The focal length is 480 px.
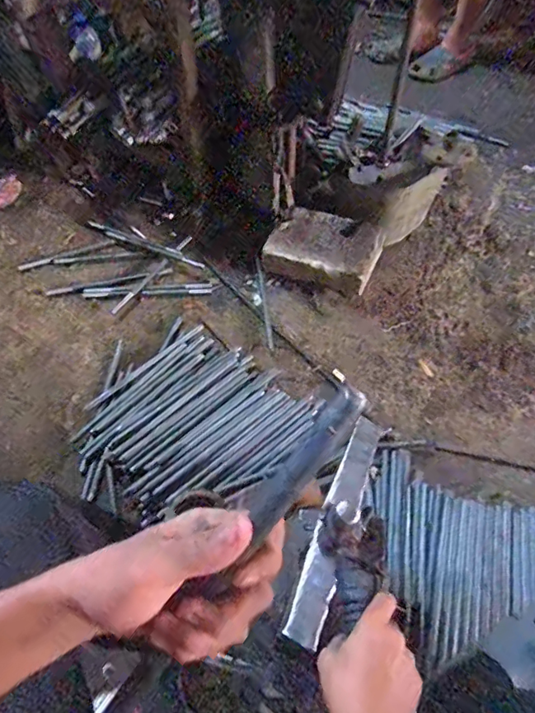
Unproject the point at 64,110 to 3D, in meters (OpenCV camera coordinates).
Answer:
(-0.553, -0.672, 1.304)

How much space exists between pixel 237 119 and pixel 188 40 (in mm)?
215

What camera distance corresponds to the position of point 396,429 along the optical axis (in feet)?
3.541

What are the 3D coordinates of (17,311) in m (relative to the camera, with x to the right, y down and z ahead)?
(-0.661, -0.118, 1.263)

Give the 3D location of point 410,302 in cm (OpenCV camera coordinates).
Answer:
(38.7, -14.8, 130.7)

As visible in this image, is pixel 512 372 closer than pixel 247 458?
No

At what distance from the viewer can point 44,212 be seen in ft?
4.897

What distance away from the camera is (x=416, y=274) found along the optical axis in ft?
4.465

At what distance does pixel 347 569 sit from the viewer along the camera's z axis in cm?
52.2

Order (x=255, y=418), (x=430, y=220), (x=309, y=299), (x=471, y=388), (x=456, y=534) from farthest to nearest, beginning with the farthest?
(x=430, y=220) → (x=309, y=299) → (x=471, y=388) → (x=255, y=418) → (x=456, y=534)

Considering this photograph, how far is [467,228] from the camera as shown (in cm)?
145.3

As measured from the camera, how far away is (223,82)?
1270 mm

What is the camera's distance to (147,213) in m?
1.463

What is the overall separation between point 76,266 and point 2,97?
0.534 meters

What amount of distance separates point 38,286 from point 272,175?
71.1 cm

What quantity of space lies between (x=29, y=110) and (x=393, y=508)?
1.479m

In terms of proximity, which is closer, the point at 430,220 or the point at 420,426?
the point at 420,426

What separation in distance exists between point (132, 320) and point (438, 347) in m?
0.791

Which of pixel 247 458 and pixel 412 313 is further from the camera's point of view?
pixel 412 313

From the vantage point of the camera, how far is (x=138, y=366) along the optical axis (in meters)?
1.160

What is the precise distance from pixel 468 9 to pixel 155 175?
4.722ft

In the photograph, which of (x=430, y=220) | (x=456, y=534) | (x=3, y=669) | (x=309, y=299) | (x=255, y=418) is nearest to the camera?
(x=3, y=669)

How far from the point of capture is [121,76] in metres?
1.276
